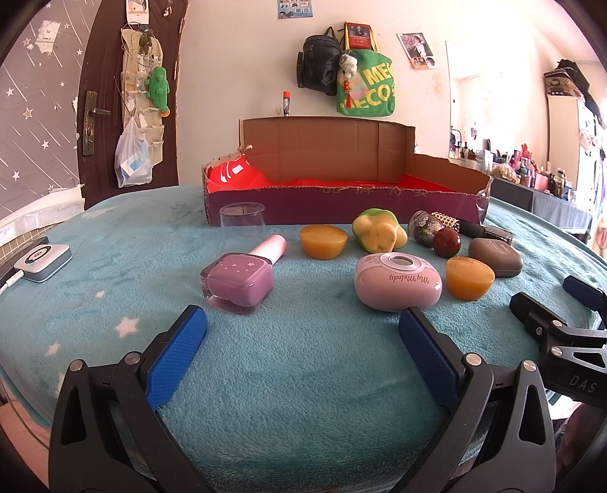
### pixel (419, 143) vs pixel (234, 195), which is further away
pixel (419, 143)

### pixel (345, 339) vs pixel (284, 306), which is further away
pixel (284, 306)

### pixel (279, 64) vs pixel (329, 330), which is further away
pixel (279, 64)

### Quick one: depth of pixel (199, 332)? Answer in cm. Just the number.
9

### Please estimate how far pixel (329, 330) lies from pixel (234, 195). Answer in cm. Just the number.
16

